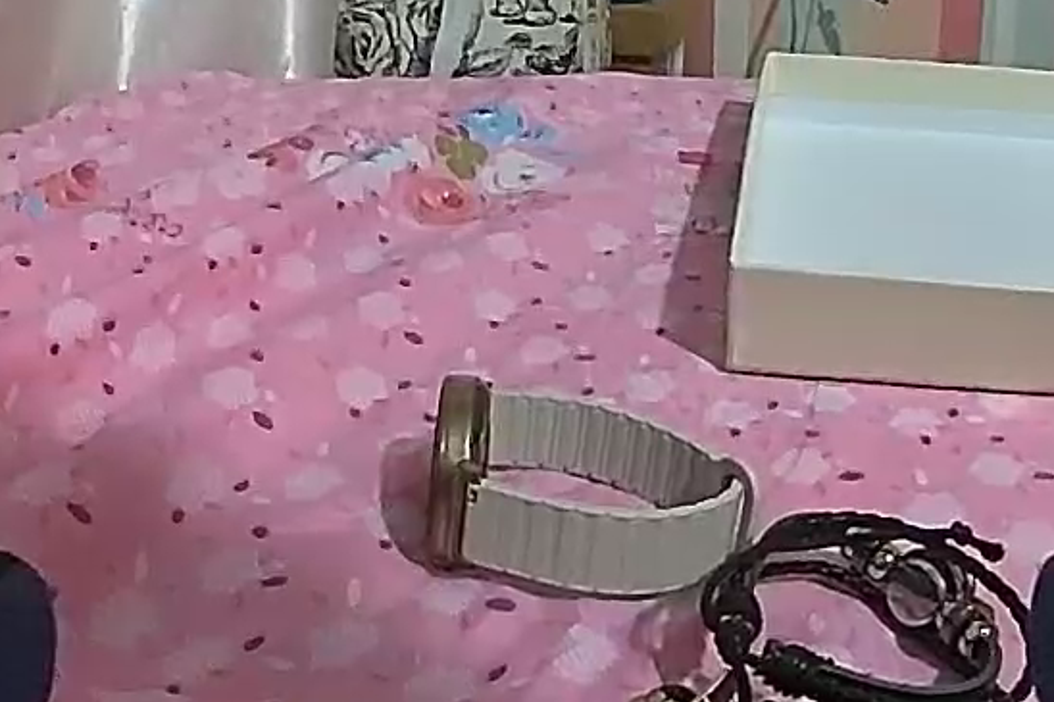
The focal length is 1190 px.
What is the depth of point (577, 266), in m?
0.413
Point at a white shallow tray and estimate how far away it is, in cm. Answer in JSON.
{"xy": [935, 222], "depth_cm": 44.0}
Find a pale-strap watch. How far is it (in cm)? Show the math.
Location: (551, 543)
Edge pixels: (429, 465), (745, 534)
Size in the image = √((745 - 429)² + (534 - 465)²) = 323 px
Physical size ≈ 7.1 cm
Depth = focal length · physical size / size in the image = 1190 · 7.1 / 323 = 26.2 cm
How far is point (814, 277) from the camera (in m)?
0.324
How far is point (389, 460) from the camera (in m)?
0.305
